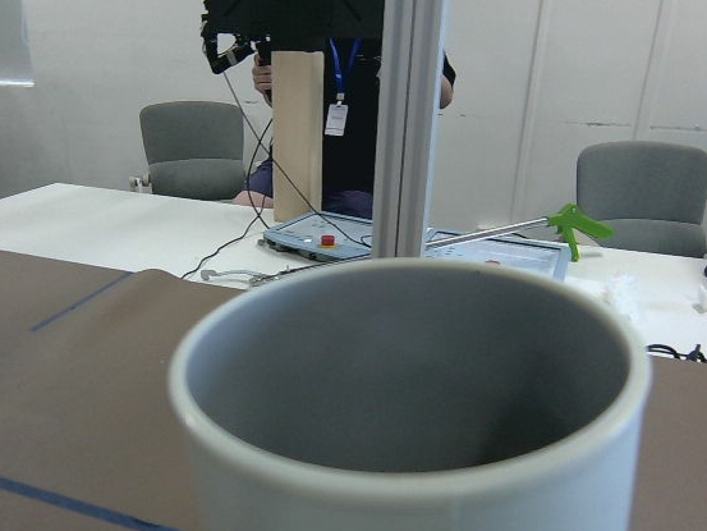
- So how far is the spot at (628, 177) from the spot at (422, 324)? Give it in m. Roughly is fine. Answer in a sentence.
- A straight line from the spot at (628, 177) to the spot at (422, 324) would be 2.0 m long.
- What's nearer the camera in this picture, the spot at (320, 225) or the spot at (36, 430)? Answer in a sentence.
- Of the spot at (36, 430) and the spot at (320, 225), the one nearer the lens is the spot at (36, 430).
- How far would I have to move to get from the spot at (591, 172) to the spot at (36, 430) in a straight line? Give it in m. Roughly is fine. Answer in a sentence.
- The actual distance between the spot at (591, 172) and the spot at (36, 430) is close to 1.7 m.
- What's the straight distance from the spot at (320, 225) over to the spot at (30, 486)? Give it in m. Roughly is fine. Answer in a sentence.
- The segment joining the spot at (320, 225) and the spot at (30, 486) has a length of 0.9 m.
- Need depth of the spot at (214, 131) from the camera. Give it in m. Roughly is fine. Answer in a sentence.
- By my estimate, the spot at (214, 131) is 2.6 m from the camera.
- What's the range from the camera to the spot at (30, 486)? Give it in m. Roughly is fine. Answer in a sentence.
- The picture puts the spot at (30, 486) at a depth of 0.5 m.
